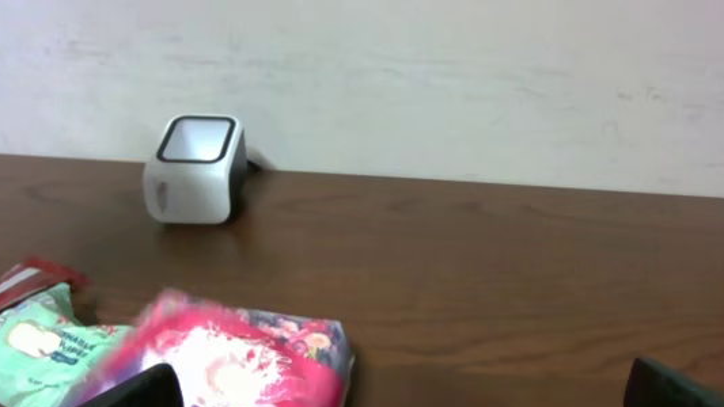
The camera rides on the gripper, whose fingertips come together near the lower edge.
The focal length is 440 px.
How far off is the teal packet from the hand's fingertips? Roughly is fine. 27 cm
